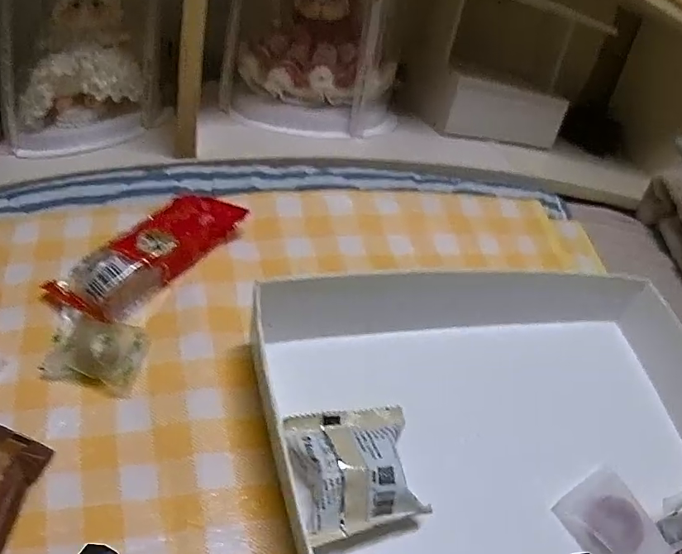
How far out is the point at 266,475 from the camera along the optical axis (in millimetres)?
230

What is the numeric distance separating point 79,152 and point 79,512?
318 mm

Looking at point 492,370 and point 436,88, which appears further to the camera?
point 436,88

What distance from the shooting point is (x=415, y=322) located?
1.033 feet

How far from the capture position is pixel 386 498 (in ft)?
0.71

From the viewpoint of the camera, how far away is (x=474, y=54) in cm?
55.5

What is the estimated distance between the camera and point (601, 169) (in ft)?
2.02

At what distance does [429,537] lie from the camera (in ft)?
0.73

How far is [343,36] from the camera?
437mm

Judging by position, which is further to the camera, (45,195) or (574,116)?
(574,116)

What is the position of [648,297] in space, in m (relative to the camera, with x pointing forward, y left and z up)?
(0.352, -0.236, -0.004)

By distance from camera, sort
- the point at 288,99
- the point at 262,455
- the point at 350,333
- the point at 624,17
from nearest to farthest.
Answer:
the point at 262,455 < the point at 350,333 < the point at 288,99 < the point at 624,17

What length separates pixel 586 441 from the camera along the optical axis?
28.7cm

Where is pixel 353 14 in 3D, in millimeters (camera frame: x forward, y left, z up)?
(422, -12, 237)

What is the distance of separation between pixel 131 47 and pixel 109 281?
0.24 m

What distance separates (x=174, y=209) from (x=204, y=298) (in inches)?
3.11

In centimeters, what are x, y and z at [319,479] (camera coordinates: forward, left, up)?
(21.5, 0.9, -8.8)

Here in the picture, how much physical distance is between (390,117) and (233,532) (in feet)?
1.41

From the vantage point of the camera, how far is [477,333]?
13.04 inches

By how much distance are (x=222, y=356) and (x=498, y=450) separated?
162 millimetres

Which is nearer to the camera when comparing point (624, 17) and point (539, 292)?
point (539, 292)

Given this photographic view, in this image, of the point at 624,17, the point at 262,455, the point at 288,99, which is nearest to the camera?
the point at 262,455

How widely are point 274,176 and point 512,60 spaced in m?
0.36
